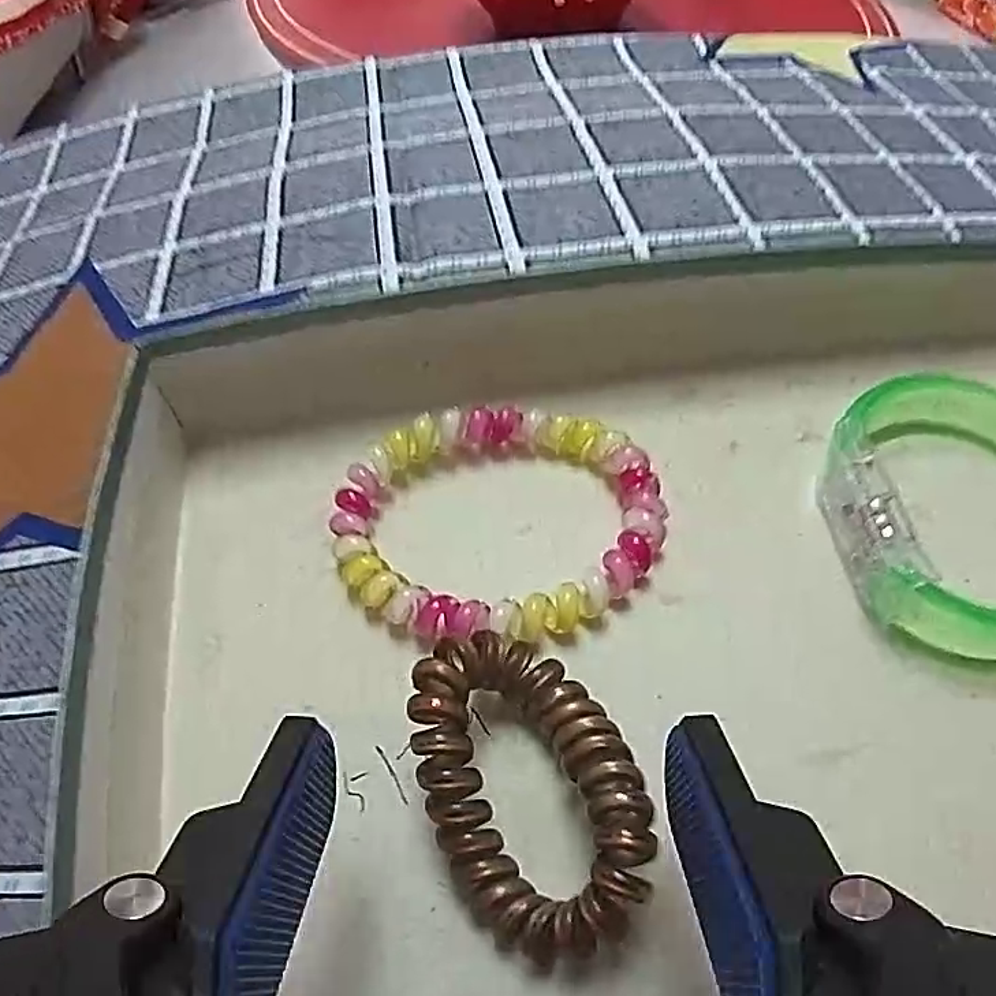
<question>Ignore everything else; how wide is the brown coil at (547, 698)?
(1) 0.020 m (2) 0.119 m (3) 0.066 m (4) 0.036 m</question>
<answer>4</answer>
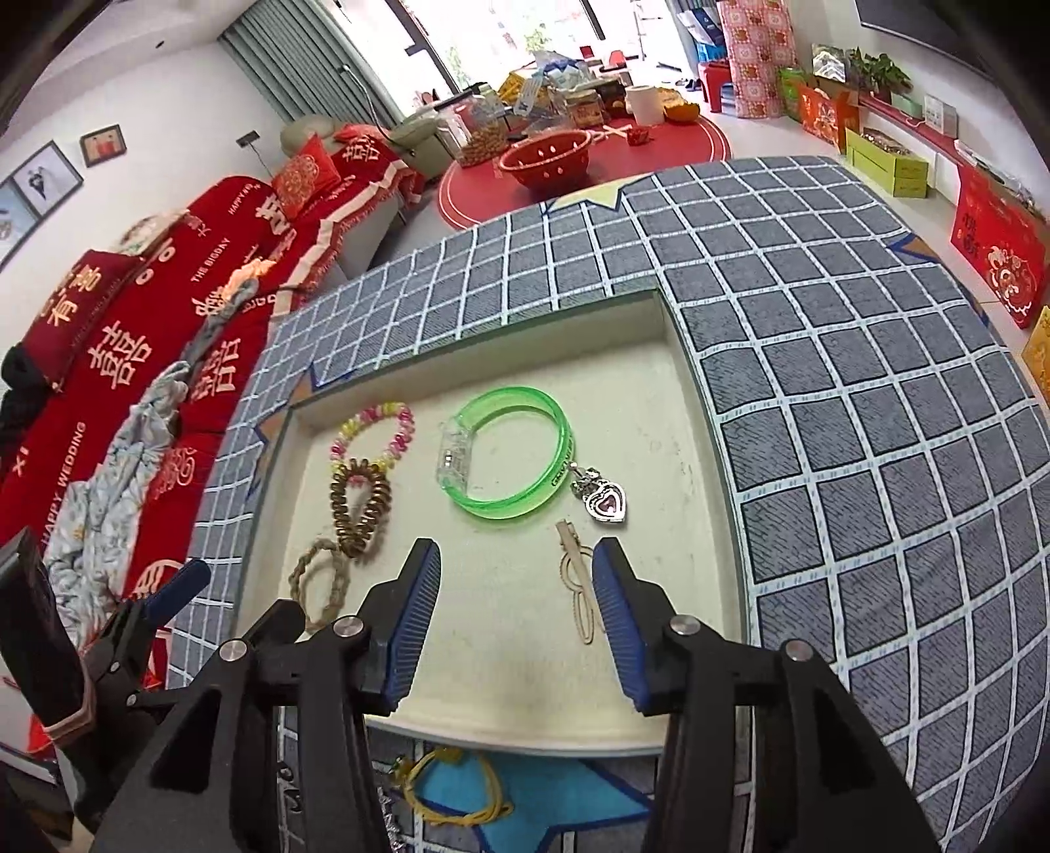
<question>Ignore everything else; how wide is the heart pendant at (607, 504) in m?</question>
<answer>0.019 m</answer>
